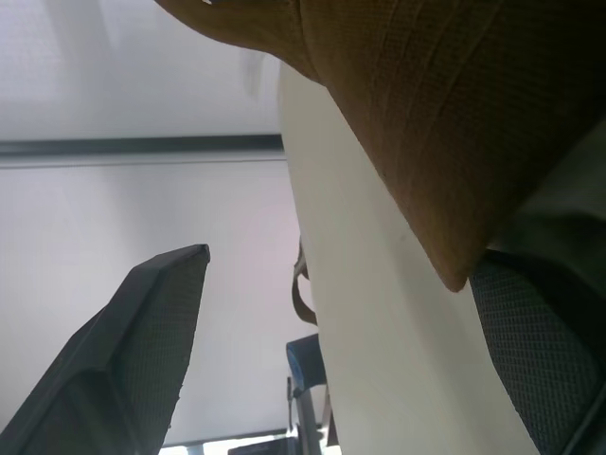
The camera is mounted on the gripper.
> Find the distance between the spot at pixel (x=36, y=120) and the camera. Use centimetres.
78.3 cm
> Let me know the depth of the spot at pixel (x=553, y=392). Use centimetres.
6.6 cm
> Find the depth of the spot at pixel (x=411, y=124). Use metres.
0.077 m
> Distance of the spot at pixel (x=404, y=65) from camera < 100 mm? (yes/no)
Yes
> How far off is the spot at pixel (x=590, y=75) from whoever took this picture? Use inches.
2.4 in
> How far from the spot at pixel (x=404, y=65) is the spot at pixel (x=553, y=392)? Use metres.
0.067 m
